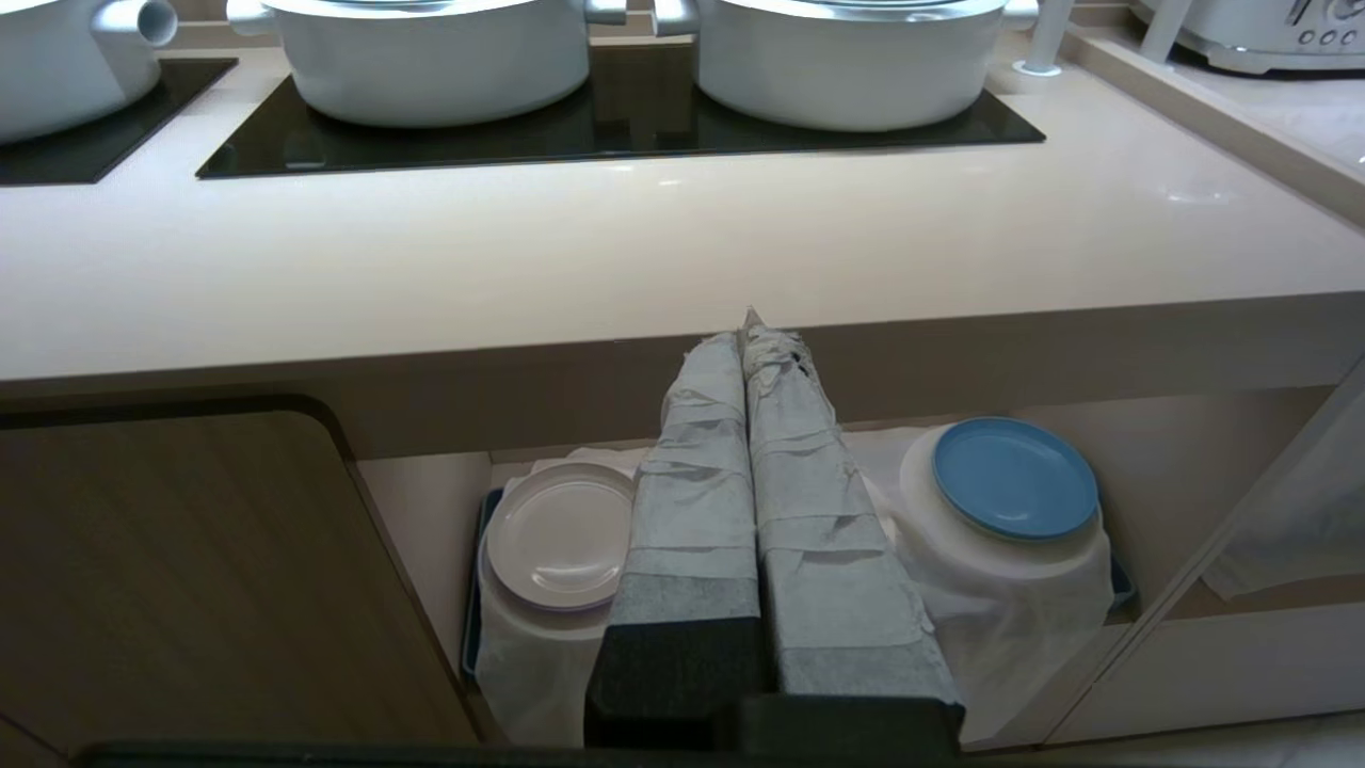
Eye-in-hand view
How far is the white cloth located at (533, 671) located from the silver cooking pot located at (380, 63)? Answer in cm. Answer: 61.4
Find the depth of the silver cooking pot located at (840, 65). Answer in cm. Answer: 61.3
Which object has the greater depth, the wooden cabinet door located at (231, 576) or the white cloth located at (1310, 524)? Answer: white cloth
